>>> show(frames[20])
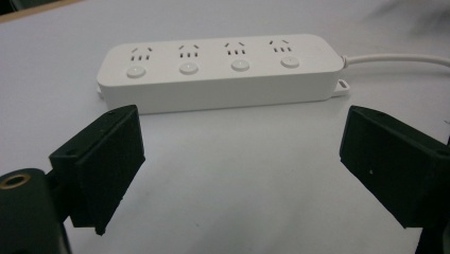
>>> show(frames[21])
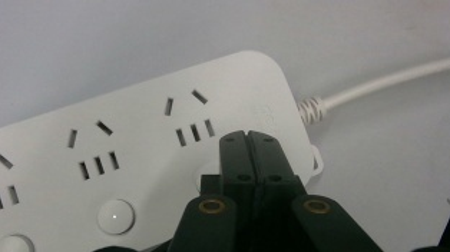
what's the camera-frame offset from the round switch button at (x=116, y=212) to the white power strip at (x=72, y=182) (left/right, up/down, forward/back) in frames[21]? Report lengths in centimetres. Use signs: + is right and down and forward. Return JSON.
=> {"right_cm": -1.9, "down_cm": -1.2, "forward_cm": 0.0}
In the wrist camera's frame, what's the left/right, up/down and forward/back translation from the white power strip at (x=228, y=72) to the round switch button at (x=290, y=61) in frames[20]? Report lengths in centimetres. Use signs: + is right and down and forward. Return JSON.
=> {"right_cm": 5.1, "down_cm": -1.1, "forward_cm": 0.7}
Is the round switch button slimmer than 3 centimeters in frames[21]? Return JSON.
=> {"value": true}
